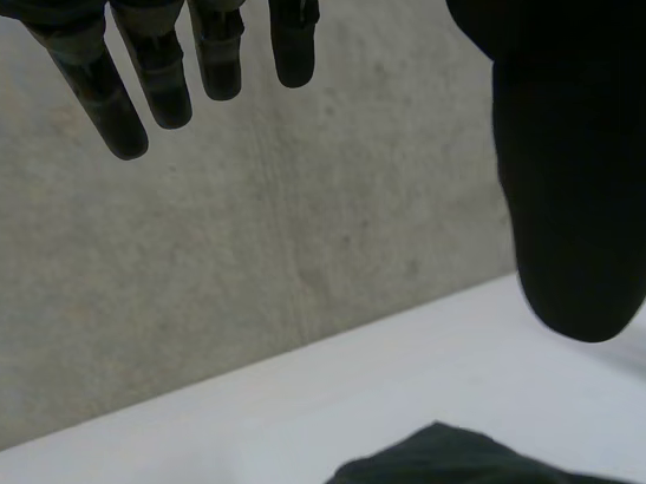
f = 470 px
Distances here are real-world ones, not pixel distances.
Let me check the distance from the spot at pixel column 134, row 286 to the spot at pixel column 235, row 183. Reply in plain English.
It comes to 20.7 cm.

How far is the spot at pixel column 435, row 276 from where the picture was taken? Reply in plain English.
The camera is 83.2 cm from the spot at pixel column 435, row 276.

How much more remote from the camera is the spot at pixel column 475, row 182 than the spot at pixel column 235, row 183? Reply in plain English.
15.2 cm farther.

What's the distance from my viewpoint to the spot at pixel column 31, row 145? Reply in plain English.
Close to 57.7 cm.

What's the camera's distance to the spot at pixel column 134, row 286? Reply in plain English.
Roughly 64.7 cm from the viewpoint.

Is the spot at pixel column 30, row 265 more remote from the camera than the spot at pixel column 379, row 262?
No

